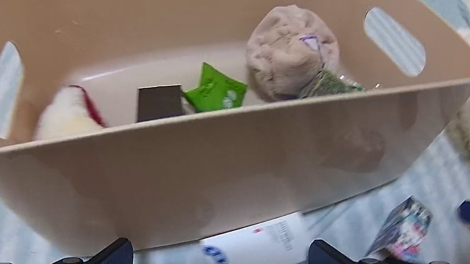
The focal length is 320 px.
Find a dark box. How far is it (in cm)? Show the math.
Position in the image: (159, 101)
Opposite edges: (137, 105), (181, 100)
Size in the image = sqrt((181 - 137)^2 + (105 - 100)^2) = 44 px
Physical size: about 3.1 cm
Distance = focal length * physical size / size in the image = 320 * 3.1 / 44 = 22.5 cm
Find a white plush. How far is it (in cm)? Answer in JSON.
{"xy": [68, 115], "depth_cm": 17.8}
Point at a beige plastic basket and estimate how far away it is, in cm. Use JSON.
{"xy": [178, 182], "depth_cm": 11.5}
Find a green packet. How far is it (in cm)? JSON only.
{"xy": [216, 89], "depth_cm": 24.4}
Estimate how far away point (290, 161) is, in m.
0.13
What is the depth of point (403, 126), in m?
0.14
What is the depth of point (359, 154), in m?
0.14
